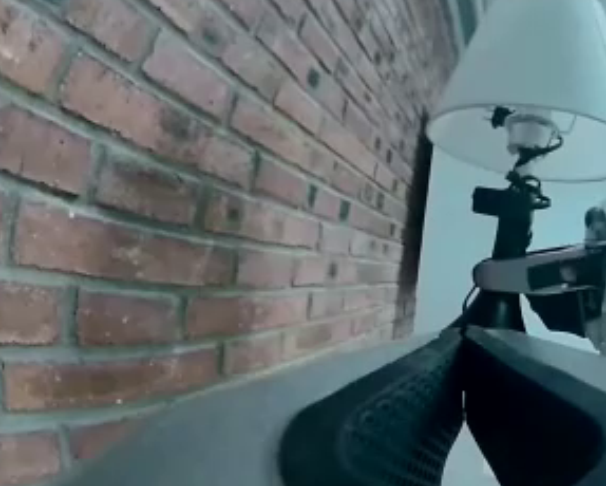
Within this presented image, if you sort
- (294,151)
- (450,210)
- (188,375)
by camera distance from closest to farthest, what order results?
(188,375) < (294,151) < (450,210)

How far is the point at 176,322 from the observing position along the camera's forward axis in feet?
1.222

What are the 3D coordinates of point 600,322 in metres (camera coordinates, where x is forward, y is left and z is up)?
(0.183, -0.224, -0.080)

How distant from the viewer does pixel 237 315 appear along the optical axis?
446mm

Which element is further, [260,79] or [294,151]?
[294,151]

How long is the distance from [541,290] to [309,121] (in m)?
0.418

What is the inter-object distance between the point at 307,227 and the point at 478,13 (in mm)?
1342

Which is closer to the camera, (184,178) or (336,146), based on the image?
(184,178)

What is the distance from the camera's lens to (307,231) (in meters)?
0.549

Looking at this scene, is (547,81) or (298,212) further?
(298,212)

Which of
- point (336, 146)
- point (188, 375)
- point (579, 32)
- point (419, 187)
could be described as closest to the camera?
point (579, 32)

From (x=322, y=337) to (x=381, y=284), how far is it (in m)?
0.280

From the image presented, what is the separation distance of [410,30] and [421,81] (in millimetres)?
183

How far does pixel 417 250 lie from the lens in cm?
108.1

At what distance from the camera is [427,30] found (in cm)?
90.0

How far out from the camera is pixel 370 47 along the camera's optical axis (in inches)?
23.89

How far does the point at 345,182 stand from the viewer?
626 millimetres

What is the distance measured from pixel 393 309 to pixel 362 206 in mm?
401

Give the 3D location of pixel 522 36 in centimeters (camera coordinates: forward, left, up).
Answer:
(16.6, -15.2, 15.4)

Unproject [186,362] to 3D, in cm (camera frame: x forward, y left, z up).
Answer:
(38.7, 13.4, -13.3)

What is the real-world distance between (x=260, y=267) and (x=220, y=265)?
71 mm

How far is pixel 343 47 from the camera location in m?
0.530

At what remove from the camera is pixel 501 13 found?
0.186m
